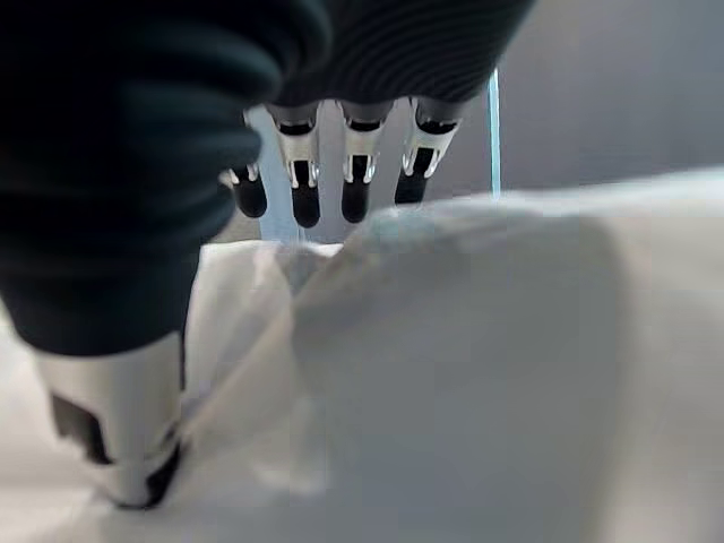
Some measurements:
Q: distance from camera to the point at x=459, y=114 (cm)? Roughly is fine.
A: 11 cm.
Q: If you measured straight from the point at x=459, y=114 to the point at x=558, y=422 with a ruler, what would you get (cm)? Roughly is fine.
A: 10 cm.
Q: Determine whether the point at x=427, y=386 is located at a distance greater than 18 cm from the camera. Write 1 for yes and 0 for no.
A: 0
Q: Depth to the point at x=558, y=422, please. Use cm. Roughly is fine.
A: 10 cm.
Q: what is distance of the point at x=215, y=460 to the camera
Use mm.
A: 98 mm.
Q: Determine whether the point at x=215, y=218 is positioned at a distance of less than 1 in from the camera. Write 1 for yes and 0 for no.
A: 0
